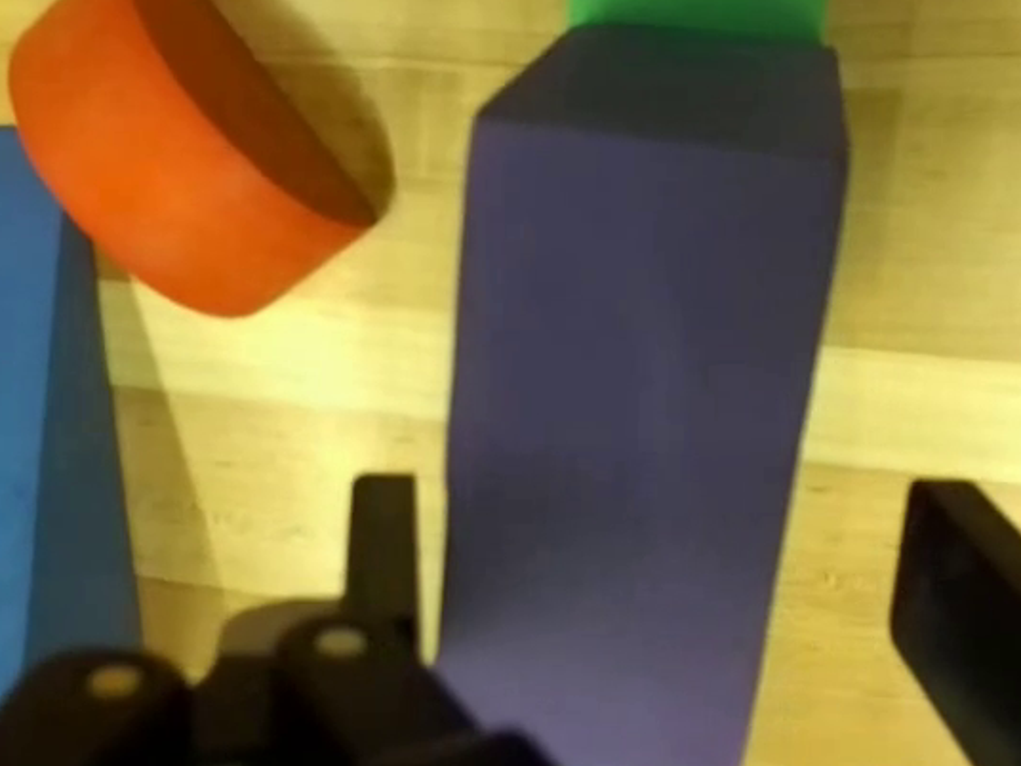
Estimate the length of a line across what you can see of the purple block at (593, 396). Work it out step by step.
Real size: about 3.5 cm
Opposite edges: (456, 380), (802, 422)
Apparent size = sqrt((802 - 456)^2 + (422 - 380)^2) = 349 px
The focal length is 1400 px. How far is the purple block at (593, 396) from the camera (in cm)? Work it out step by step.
Distance from the camera = focal length * real size / apparent size = 1400 * 3.5 / 349 = 14.0 cm
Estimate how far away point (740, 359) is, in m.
0.14
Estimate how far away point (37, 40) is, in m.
0.28
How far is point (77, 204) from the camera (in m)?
0.28
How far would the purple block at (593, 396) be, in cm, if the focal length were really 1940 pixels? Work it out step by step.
Distance from the camera = focal length * real size / apparent size = 1940 * 3.5 / 349 = 19.5 cm
